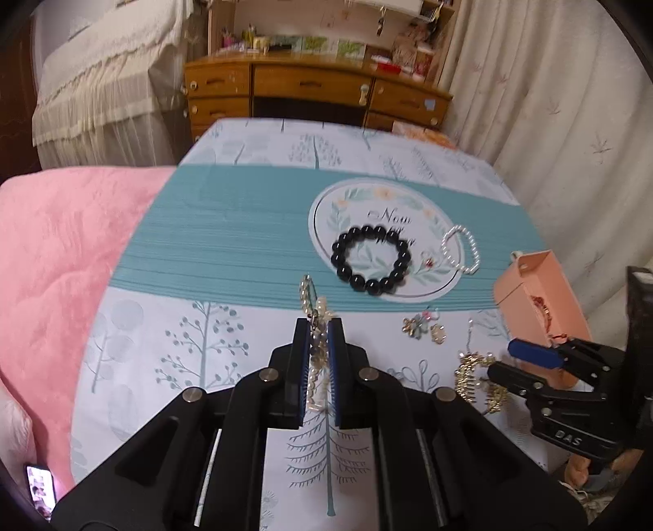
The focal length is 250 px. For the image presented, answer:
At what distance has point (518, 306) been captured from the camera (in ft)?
0.707

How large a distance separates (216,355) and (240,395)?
0.465 ft

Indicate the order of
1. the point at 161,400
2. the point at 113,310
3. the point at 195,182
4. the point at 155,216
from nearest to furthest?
1. the point at 161,400
2. the point at 113,310
3. the point at 155,216
4. the point at 195,182

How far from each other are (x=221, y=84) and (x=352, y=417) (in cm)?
121.8

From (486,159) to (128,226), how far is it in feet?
3.453

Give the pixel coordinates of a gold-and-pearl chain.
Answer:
(316,351)

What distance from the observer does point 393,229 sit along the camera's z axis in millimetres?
305

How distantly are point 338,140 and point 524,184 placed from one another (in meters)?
0.559

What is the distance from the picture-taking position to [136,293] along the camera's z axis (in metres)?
0.207

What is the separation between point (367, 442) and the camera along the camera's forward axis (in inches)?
6.11

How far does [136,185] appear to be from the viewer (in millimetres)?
495

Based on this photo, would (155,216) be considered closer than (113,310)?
No

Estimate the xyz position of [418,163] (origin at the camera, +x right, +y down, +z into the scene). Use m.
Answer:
(0.189, -0.177, 0.432)

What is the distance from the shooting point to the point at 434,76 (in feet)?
3.130

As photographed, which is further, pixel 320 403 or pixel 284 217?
pixel 284 217

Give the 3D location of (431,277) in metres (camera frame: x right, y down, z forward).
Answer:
(0.126, 0.024, 0.265)

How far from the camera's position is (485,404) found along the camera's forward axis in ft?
0.568

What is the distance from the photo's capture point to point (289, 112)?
981mm
